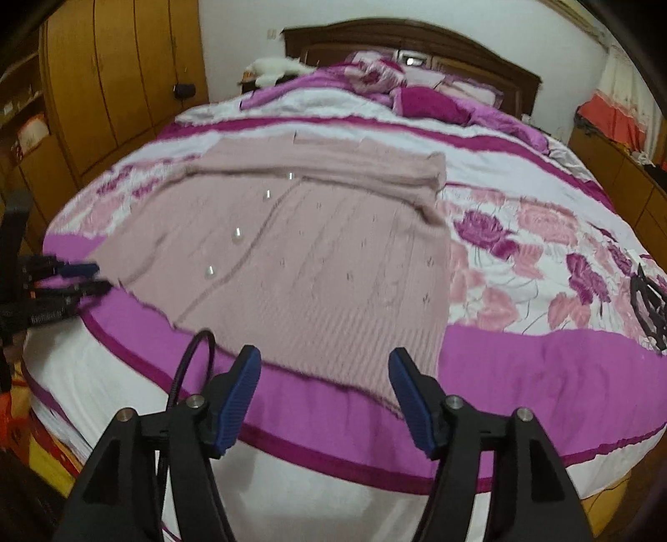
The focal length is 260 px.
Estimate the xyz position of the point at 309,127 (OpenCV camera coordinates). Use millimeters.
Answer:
(-29, -362, 507)

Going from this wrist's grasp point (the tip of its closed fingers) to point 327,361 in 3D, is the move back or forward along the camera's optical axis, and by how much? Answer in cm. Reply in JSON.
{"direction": "forward", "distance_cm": 4.3}

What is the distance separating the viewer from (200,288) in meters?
0.215

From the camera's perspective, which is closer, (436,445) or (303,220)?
(436,445)

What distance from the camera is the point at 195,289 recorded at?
213 millimetres

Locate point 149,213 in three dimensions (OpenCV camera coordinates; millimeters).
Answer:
(-259, -107, 310)

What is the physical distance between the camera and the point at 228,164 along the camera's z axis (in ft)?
1.232

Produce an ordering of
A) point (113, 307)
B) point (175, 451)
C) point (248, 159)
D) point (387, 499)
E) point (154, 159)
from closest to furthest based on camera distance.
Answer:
point (175, 451), point (387, 499), point (113, 307), point (248, 159), point (154, 159)

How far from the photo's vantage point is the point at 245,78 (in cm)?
152.4

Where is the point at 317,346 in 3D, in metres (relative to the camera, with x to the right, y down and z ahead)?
(-0.003, 0.044, 0.180)

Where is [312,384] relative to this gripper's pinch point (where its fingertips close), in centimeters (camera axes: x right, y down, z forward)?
(-0.8, 3.0, 3.3)

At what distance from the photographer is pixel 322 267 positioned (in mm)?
232

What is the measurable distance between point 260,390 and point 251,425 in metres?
0.027

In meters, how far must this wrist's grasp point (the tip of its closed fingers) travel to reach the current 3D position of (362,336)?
0.064

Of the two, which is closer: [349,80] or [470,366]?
[470,366]

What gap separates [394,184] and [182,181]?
34.4 centimetres

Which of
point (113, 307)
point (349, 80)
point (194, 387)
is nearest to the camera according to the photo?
point (194, 387)

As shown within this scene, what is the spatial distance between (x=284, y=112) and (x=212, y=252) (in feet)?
2.223

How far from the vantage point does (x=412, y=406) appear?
0.270ft

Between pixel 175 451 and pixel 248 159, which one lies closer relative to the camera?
pixel 175 451

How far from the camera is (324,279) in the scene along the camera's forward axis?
0.223 meters

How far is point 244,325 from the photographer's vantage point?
19.1 cm

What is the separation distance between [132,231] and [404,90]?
86.0cm

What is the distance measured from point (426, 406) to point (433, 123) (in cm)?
82.3

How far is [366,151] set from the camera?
412 mm

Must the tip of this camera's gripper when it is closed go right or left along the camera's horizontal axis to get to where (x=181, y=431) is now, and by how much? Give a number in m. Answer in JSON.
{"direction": "left", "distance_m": 0.043}

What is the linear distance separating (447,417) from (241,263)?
0.708ft
